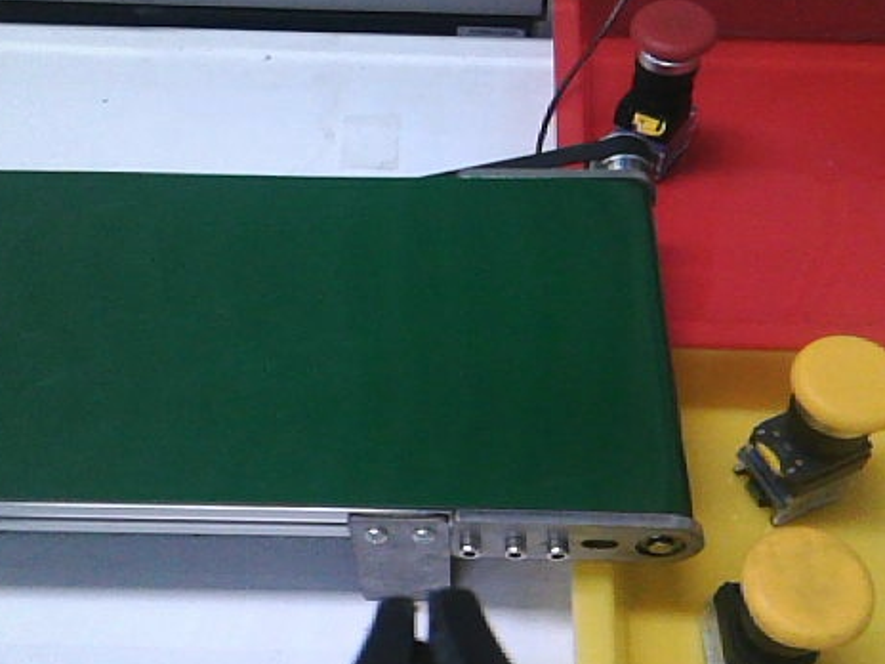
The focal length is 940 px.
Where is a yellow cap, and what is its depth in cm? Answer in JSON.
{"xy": [807, 590], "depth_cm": 27.6}
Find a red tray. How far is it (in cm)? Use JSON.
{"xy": [851, 193], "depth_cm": 46.5}
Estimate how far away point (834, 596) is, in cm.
27.5
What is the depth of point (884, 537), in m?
0.367
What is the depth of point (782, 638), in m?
0.273
